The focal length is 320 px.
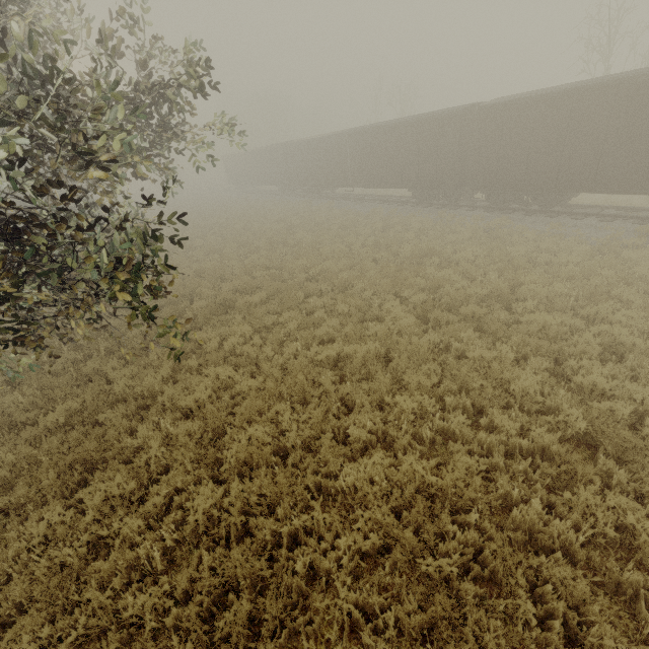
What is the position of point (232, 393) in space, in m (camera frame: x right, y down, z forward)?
(-1.97, 1.49, 6.98)

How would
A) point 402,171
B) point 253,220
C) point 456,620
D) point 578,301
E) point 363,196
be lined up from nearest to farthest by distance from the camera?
point 456,620 < point 578,301 < point 402,171 < point 253,220 < point 363,196

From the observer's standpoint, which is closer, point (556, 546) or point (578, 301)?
point (556, 546)

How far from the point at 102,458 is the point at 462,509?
19.8 ft

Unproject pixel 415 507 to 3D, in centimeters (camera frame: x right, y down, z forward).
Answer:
(117, 236, 418)

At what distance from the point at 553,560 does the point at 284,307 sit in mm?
7980

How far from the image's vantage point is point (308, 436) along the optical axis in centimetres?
577

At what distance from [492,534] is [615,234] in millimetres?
12947

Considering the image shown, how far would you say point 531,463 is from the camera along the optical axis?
498cm

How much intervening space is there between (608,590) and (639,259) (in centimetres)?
1053

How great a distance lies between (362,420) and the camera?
18.7 feet

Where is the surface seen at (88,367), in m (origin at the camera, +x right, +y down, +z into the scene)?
(-5.89, 1.08, 8.11)

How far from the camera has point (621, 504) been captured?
4.00 meters

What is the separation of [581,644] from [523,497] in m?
1.46

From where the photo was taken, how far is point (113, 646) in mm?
3379

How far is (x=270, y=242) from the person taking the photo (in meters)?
17.1

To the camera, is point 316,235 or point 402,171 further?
point 402,171

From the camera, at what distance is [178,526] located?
185 inches

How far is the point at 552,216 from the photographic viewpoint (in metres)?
14.5

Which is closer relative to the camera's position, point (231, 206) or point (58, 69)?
point (58, 69)

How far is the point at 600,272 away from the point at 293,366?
912 cm

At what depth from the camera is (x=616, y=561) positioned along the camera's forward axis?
12.4 feet

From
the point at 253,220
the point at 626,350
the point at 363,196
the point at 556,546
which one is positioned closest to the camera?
the point at 556,546
